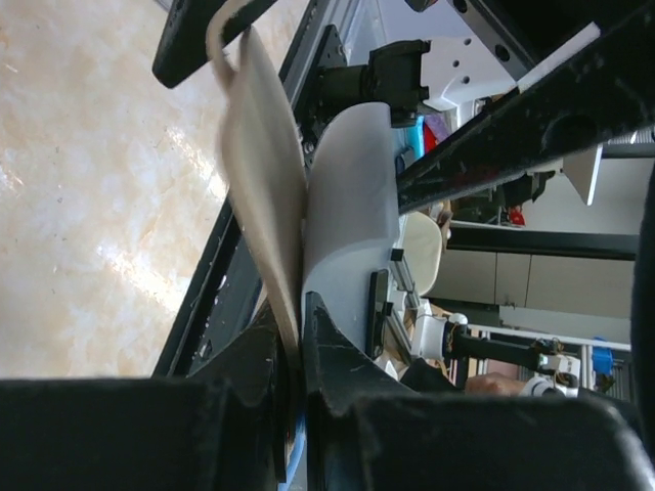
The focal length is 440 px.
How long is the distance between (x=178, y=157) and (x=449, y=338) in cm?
93.5

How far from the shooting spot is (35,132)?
0.744ft

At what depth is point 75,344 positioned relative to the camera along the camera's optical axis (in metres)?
0.26

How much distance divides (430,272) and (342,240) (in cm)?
137.3

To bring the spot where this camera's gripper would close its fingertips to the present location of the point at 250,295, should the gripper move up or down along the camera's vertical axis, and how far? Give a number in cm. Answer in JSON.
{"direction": "down", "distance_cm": 3.1}

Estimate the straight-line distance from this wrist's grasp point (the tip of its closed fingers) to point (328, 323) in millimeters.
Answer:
40

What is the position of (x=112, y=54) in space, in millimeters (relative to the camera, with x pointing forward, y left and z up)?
(270, 137, 122)

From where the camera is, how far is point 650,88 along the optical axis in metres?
0.08

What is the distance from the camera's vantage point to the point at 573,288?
420.5cm

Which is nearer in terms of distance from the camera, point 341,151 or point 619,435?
point 619,435

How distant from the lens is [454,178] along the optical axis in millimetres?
106

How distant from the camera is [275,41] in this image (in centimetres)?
46.0

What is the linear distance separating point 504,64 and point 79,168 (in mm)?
232

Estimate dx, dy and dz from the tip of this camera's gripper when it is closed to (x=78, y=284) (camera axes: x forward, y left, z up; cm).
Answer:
(11.0, 14.1, -0.5)

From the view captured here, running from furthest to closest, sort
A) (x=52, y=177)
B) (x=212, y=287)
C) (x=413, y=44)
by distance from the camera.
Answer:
1. (x=413, y=44)
2. (x=212, y=287)
3. (x=52, y=177)

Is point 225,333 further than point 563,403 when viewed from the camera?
Yes

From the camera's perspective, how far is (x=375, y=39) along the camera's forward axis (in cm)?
76.4

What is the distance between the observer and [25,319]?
228 mm

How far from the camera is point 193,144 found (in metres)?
0.35

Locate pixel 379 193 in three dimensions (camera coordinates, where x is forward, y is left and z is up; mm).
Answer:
(109, -12, 13)

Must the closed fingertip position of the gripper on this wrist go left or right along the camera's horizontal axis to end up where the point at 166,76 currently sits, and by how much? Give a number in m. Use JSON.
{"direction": "left", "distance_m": 0.039}

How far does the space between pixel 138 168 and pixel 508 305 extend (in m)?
4.57

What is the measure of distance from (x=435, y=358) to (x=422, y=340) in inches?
2.14

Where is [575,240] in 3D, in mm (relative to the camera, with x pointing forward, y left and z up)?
(4153, -2236, 42)

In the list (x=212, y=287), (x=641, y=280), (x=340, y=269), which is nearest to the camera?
(x=641, y=280)

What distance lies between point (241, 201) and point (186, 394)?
0.159 feet
